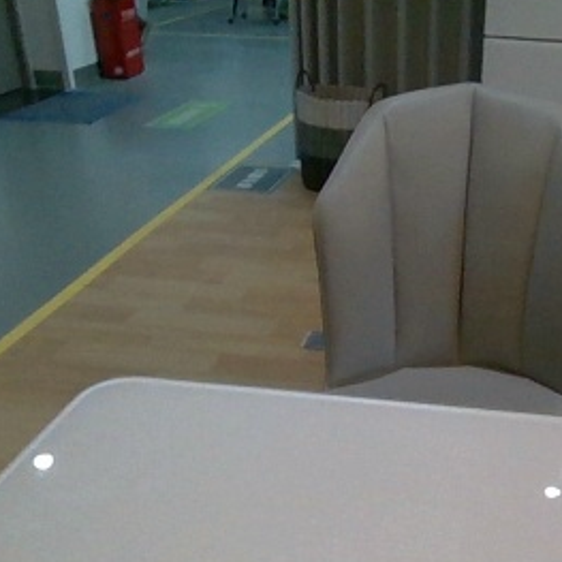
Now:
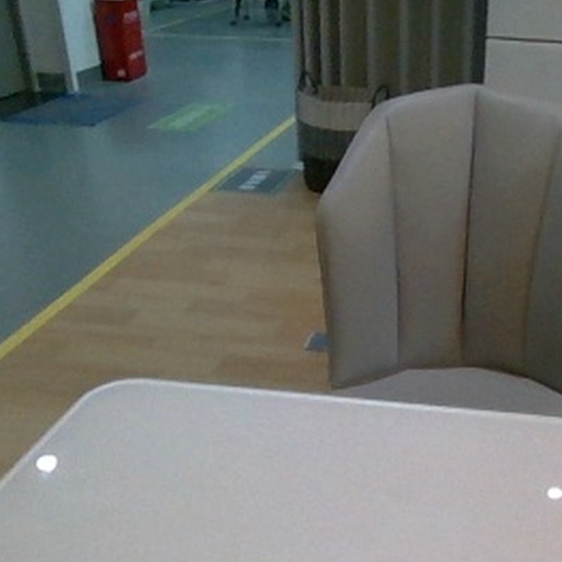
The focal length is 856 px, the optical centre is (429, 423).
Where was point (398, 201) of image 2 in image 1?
[395, 200]
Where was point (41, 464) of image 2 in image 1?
[37, 463]
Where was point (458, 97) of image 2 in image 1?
[455, 95]
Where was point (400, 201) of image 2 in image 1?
[397, 200]
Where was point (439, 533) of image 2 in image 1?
[434, 531]
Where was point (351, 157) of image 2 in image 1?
[348, 155]
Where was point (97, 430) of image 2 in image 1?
[92, 428]
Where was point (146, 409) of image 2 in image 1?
[142, 407]
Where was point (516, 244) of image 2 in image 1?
[512, 243]
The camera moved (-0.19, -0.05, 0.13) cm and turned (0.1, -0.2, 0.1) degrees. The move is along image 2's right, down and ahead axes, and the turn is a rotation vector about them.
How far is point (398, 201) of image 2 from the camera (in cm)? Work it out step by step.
Match in image 1: (395, 200)
Lens distortion: small
With the camera's turn undone = (395, 200) rotated by (-0.1, 0.2, -0.1) degrees = (398, 202)
Shift in y = 202 − 201 = 1 px, too small to triangulate
Depth ≈ 137.7 cm
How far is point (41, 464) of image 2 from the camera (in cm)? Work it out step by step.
Match in image 1: (37, 463)
Lens distortion: small
With the camera's turn undone = (37, 463) rotated by (-0.1, 0.2, -0.1) degrees = (41, 465)
Shift in y = 465 − 464 = 1 px, too small to triangulate
Depth ≈ 74.0 cm
